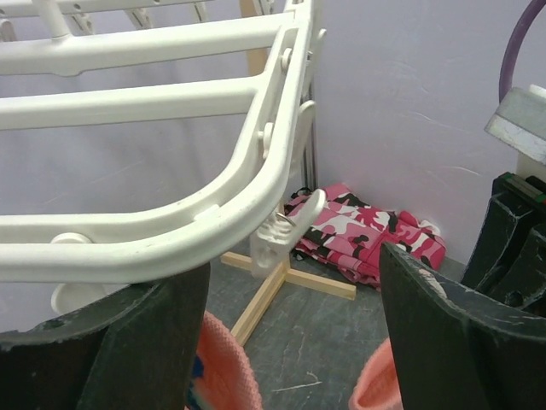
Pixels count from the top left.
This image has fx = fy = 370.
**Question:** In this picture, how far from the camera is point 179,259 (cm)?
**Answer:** About 9.8 centimeters from the camera.

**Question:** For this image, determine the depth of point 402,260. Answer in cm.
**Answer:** Estimated at 11.7 centimeters.

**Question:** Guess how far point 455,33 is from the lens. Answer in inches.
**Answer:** About 21.2 inches.

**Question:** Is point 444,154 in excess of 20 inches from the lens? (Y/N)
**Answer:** Y

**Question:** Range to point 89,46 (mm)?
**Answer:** 242 millimeters, roughly.

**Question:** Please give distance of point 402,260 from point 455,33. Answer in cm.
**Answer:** Around 55.7 centimeters, point to point.

